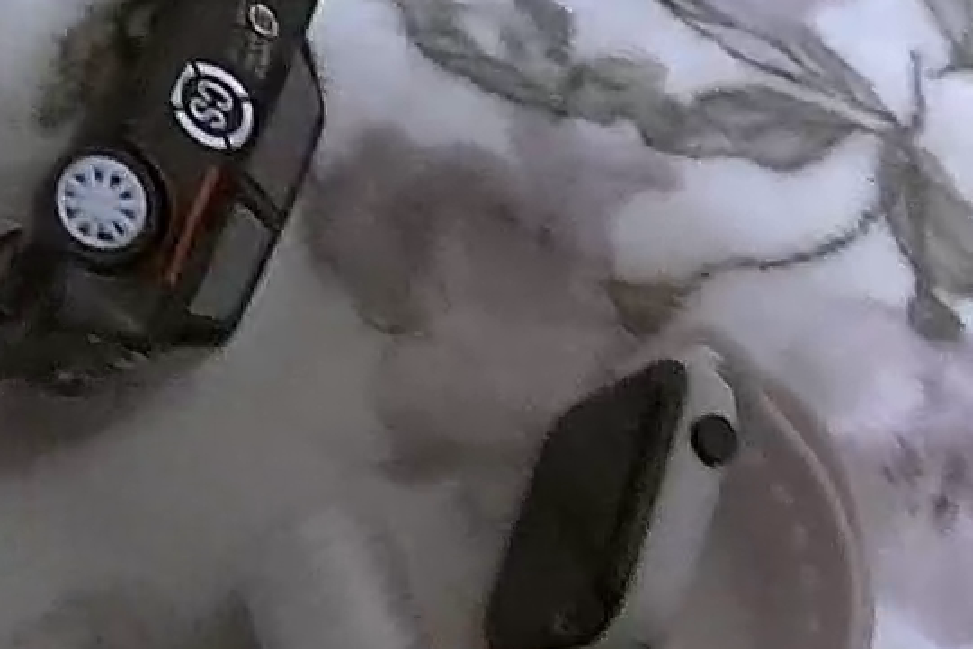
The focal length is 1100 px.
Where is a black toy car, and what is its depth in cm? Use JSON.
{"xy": [171, 155], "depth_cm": 11.5}
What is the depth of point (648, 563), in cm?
11.3
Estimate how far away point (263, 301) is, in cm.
14.4
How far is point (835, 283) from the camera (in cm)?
16.8
